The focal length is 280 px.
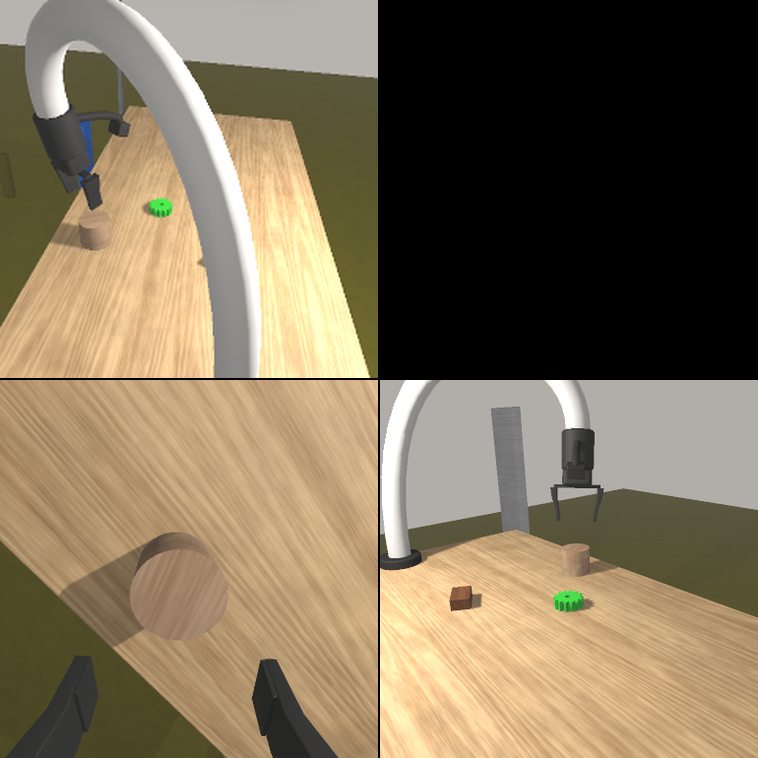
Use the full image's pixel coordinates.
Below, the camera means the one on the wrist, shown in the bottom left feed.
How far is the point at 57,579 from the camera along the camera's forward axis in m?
0.201

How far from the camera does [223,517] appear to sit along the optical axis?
0.649ft

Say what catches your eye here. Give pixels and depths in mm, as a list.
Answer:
- cylinder (178, 588): 156 mm

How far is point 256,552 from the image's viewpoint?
0.208m

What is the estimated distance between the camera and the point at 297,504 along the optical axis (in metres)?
0.199

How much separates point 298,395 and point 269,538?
9.2cm

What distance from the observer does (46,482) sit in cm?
18.0

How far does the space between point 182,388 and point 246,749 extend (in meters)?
0.305

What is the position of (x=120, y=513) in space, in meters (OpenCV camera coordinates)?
(-0.048, -0.039, 0.190)

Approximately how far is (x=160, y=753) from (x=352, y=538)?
1655 millimetres

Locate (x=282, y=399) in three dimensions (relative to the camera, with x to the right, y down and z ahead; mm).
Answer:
(58, -106, 178)

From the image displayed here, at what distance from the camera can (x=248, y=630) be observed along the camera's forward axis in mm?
228

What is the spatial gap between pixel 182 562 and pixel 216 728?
185 millimetres

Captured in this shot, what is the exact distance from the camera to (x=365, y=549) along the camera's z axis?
0.214 metres

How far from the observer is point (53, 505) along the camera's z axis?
7.28 inches
